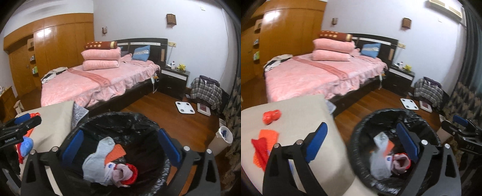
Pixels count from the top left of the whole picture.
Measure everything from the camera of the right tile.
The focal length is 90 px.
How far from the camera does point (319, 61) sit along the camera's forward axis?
118.2 cm

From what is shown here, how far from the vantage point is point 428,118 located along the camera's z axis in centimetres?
122.3

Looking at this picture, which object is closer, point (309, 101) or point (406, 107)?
point (309, 101)

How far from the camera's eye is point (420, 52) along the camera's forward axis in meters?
1.459

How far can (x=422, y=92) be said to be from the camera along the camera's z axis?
1.489m

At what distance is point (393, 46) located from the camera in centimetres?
166.8

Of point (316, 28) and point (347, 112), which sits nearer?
point (347, 112)

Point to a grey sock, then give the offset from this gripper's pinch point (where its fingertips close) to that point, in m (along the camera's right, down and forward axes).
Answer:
[379, 160], offset (0.063, 0.185, 0.148)

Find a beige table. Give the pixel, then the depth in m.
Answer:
(301,114), 0.299 m

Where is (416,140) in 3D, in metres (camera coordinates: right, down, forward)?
(0.052, 0.039, 0.071)

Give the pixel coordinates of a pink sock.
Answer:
(399, 164)

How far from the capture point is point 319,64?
1.007 metres

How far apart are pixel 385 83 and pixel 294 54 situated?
3025mm

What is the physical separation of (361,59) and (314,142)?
1.779 m

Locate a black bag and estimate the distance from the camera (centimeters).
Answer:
(391,112), 37.6 centimeters

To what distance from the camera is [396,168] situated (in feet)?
0.894

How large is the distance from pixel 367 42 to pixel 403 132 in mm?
2287

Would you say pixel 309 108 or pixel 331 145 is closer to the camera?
pixel 331 145

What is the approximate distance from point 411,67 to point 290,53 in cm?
347.8

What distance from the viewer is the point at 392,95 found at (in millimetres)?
1636

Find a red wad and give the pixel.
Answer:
(272,116)

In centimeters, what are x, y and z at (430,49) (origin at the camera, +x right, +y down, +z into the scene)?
(139.8, -101.2, 130.7)
